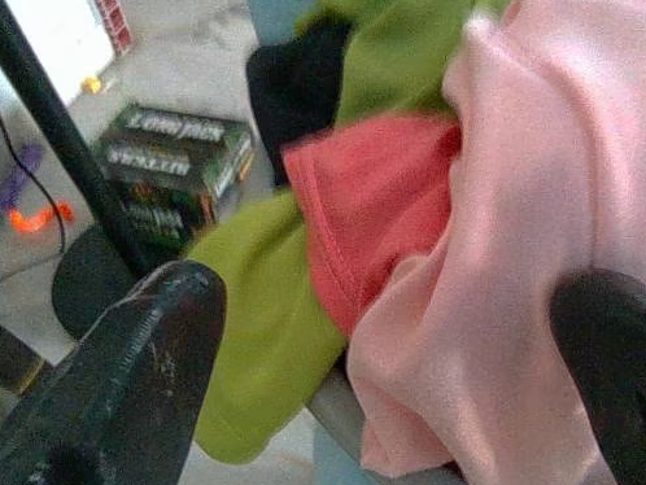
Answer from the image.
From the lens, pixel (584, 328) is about 0.085 m away.
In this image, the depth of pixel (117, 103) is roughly 1.066 m.
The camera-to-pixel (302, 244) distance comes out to 0.175 m.
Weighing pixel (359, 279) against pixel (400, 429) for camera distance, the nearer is pixel (400, 429).
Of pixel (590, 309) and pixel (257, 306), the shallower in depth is pixel (590, 309).
